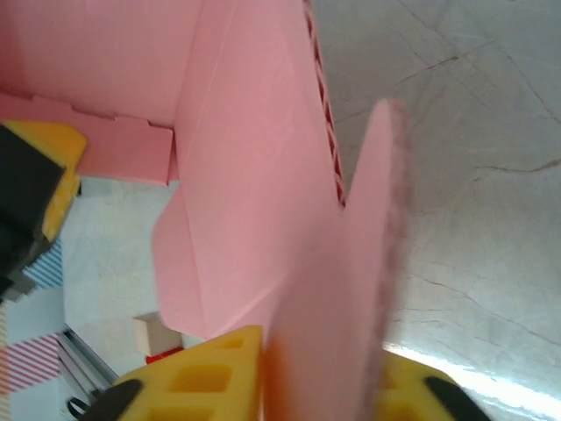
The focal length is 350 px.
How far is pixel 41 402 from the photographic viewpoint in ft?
2.047

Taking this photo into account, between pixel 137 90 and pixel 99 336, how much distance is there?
392 millimetres

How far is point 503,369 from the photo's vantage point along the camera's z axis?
12.8 cm

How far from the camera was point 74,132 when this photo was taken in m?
0.199

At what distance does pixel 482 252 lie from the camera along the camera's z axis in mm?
132

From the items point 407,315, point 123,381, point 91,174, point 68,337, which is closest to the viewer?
point 123,381

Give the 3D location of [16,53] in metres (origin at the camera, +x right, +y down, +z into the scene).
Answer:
(-0.134, -0.081, 0.175)

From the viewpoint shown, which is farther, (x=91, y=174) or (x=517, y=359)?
(x=91, y=174)

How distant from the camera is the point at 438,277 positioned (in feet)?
0.472

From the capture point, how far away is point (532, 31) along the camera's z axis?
0.118 meters

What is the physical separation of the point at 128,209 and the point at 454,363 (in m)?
0.335

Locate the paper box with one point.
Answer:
(263, 175)

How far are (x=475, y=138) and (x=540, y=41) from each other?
0.036m

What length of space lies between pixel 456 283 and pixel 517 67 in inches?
3.29

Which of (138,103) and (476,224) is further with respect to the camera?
(138,103)

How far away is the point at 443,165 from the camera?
14.0cm

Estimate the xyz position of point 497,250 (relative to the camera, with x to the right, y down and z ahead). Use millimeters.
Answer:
(83, 15, 128)

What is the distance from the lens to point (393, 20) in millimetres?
153
